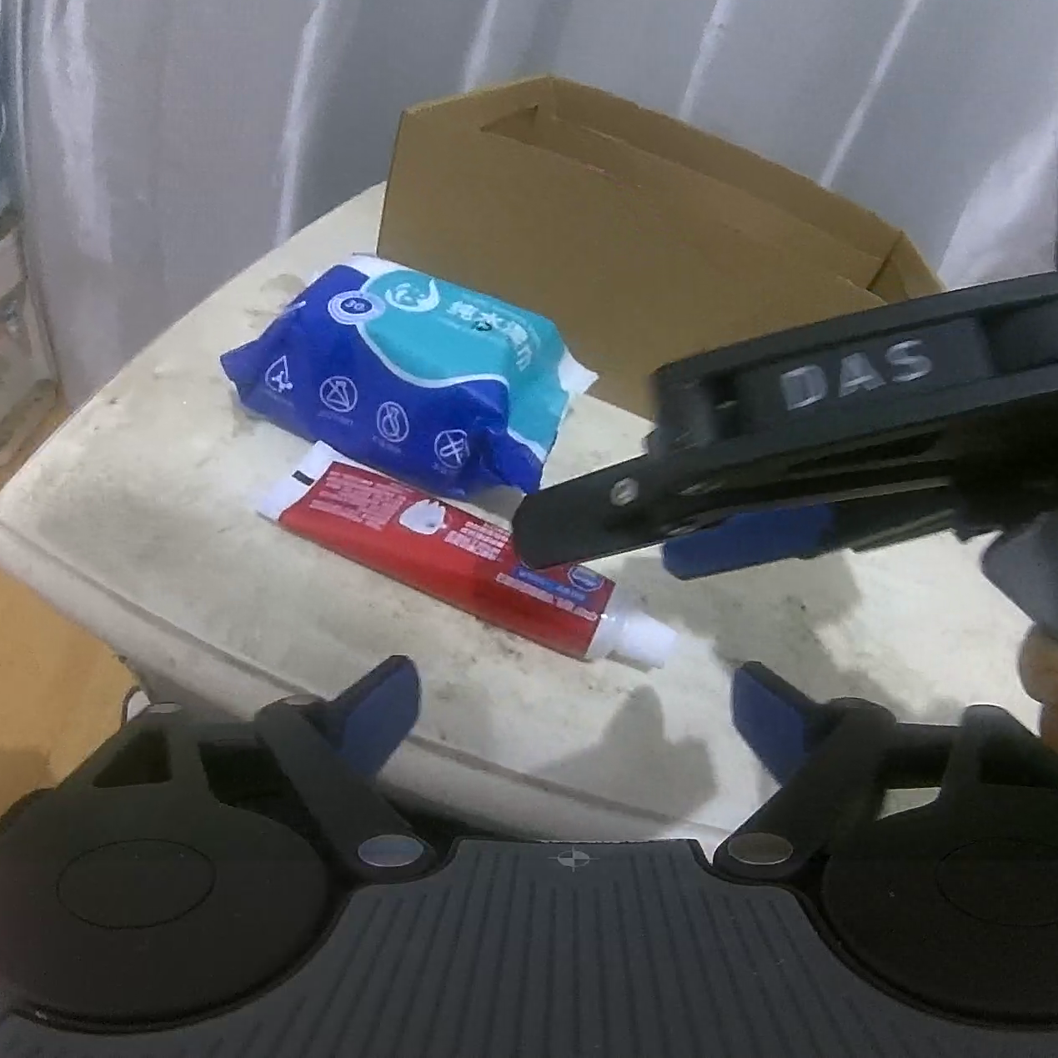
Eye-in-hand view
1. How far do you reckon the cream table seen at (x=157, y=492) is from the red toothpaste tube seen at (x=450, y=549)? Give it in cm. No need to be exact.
roughly 12 cm
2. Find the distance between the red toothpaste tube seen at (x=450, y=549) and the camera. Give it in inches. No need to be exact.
It's about 8 in away.
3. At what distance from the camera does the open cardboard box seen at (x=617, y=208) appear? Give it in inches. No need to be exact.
Around 9 in.
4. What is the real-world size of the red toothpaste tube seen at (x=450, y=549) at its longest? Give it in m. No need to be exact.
0.15 m or so.
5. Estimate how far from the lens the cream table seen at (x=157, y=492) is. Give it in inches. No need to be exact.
Roughly 8 in.
